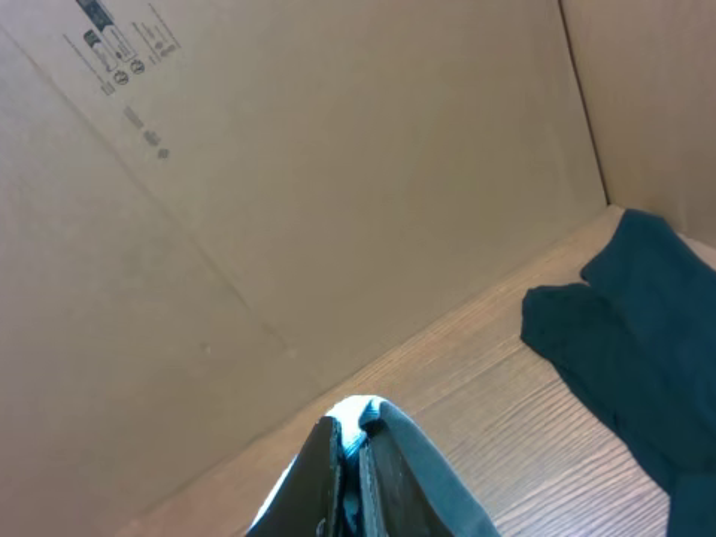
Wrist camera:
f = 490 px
3D dist pixel (442, 170) to pixel (358, 282): 23.5 cm.
farther from viewpoint pixel (537, 515) vs pixel (586, 52): Pixel (586, 52).
pixel (130, 187) distance from viewpoint: 64.9 cm.
